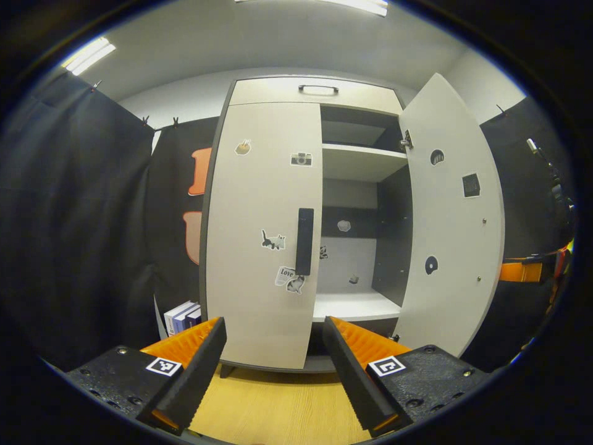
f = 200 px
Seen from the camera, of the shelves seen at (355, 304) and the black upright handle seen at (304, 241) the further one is the shelves.
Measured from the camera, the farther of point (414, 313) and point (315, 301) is point (315, 301).
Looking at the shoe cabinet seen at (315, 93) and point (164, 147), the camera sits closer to the shoe cabinet seen at (315, 93).
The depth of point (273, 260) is forty-two centimetres.
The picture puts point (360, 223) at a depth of seventy-two centimetres.
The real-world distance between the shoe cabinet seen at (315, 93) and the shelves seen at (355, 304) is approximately seventy centimetres.
